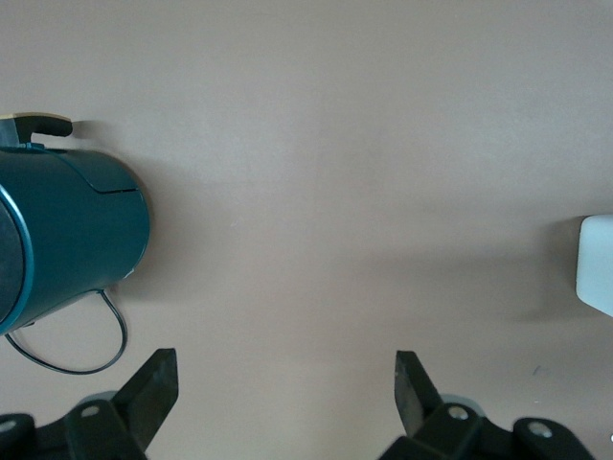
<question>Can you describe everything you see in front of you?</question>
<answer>I see a plain, light grey-beige surface with a teal, rounded object at the left edge that has a dark handle-like part and a thin loop hanging from it. A pale blue-white object with rounded corners is cut off at the right edge. My two black gripper fingers come into view at the bottom.</answer>
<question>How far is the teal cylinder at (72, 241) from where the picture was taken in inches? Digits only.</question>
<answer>16.3</answer>
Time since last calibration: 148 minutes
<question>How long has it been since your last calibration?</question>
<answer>It has been 148 minutes since my last calibration.</answer>
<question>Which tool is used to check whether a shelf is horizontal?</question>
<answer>A spirit level</answer>
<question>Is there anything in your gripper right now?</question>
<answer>No, nothing visible</answer>
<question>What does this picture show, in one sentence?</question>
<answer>It shows a mostly bare pale surface with a teal rounded object on the left, part of a pale object on the right, and two black gripper fingers at the bottom.</answer>
